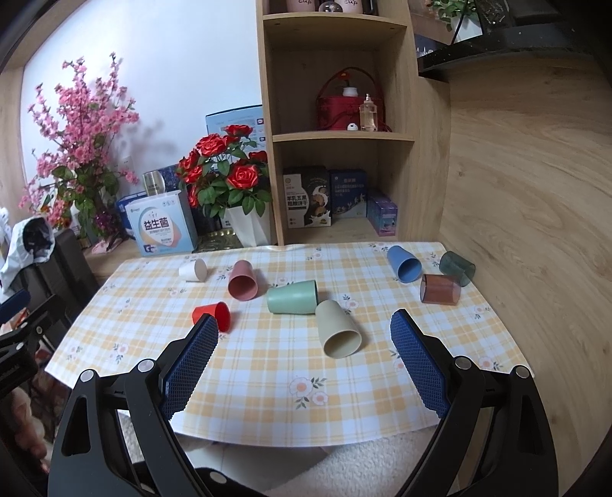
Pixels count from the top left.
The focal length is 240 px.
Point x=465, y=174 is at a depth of 524 mm.
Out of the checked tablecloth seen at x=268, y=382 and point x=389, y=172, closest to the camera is the checked tablecloth seen at x=268, y=382.
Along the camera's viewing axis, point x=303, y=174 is 840 mm out.
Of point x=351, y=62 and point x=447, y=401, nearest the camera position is point x=447, y=401.
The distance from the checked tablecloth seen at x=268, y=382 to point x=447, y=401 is 371 mm.
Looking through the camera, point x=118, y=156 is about 888 mm away.
